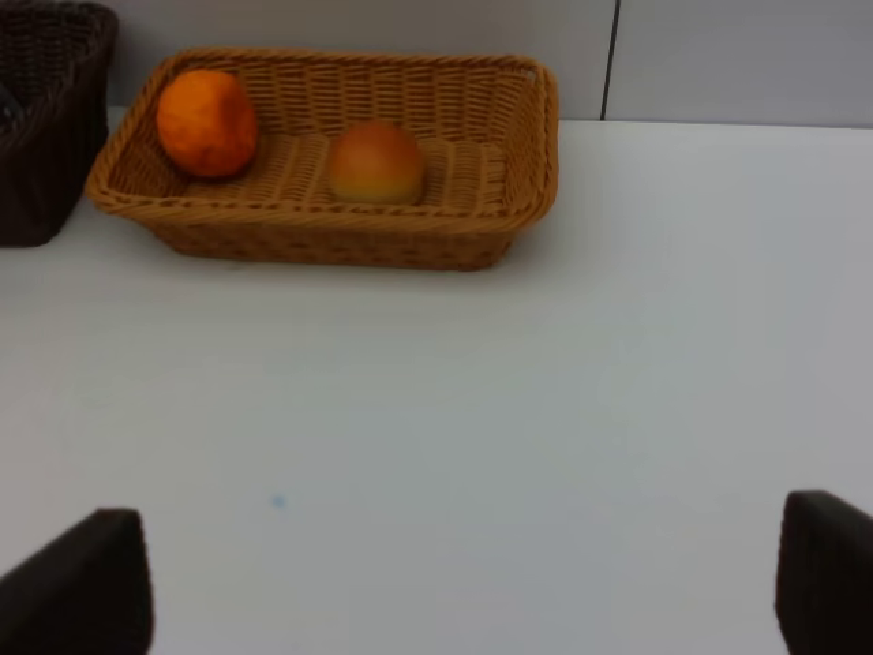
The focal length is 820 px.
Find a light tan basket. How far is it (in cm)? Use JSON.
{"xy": [315, 232], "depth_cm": 50.6}
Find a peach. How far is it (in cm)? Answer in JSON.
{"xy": [375, 163], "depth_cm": 54.3}
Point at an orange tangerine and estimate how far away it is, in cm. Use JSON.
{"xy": [206, 123], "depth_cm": 56.4}
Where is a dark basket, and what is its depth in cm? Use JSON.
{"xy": [41, 123], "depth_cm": 52.1}
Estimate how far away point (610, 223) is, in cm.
57.4
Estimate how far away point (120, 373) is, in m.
0.495
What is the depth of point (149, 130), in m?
0.572
